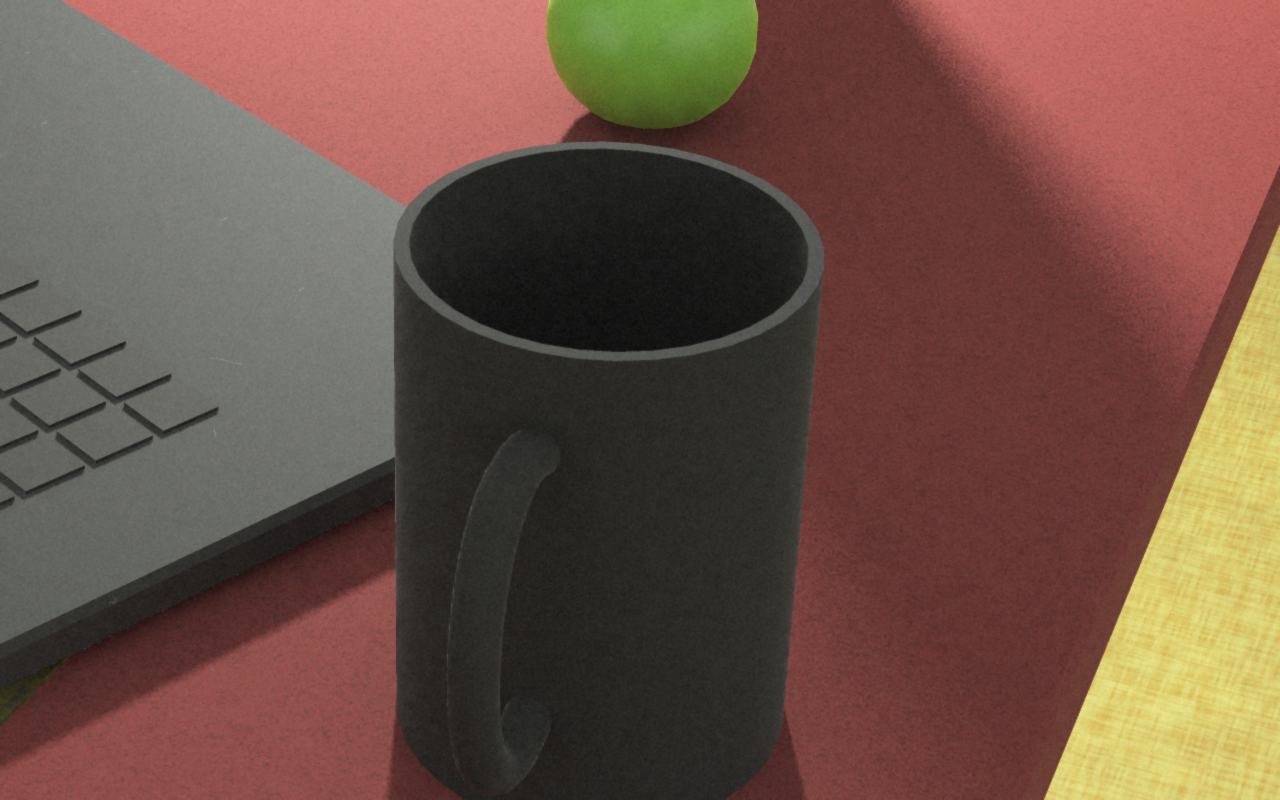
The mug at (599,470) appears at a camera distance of 52.9 cm.
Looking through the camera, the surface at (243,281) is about 72.7 cm away.
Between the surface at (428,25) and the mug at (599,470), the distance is 38.2 cm.
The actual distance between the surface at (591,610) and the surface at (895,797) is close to 8.7 cm.
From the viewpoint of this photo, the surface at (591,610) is 54.8 cm away.
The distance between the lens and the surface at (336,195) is 76.6 cm.
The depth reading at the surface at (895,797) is 59.2 cm.
